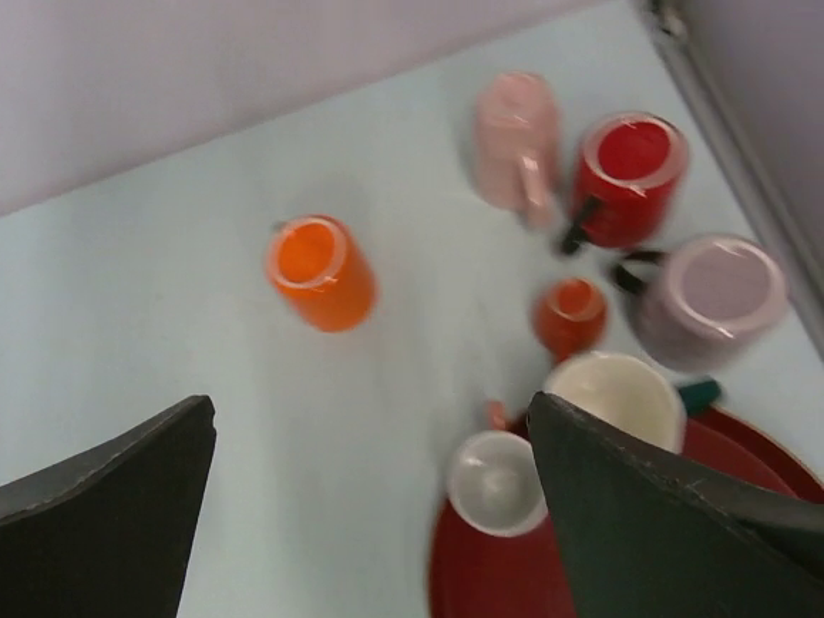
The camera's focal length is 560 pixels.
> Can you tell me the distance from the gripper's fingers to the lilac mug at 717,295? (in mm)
343
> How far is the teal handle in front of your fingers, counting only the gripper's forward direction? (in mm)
123
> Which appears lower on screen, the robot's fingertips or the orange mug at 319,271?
The robot's fingertips
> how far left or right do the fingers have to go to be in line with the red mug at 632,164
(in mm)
205 to the right
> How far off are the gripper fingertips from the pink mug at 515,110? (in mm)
383
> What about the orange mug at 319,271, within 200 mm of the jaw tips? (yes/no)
No
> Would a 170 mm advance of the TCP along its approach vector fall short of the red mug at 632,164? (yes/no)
Yes
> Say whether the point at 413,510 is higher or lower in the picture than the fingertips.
Lower
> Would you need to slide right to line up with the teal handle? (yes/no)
Yes
